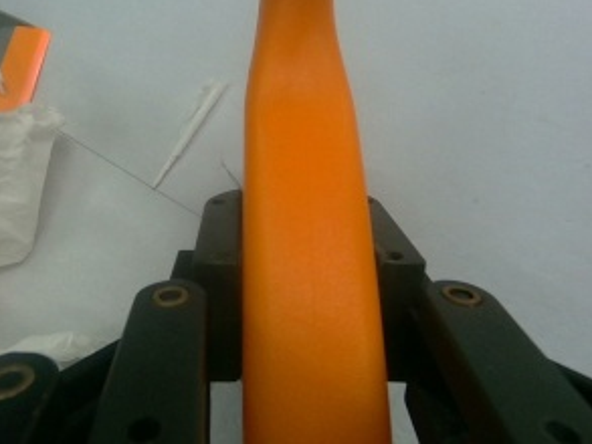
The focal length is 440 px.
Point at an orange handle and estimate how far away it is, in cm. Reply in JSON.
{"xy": [314, 378], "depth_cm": 6.7}
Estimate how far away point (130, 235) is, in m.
0.169
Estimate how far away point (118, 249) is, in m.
0.167
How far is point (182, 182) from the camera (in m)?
0.179
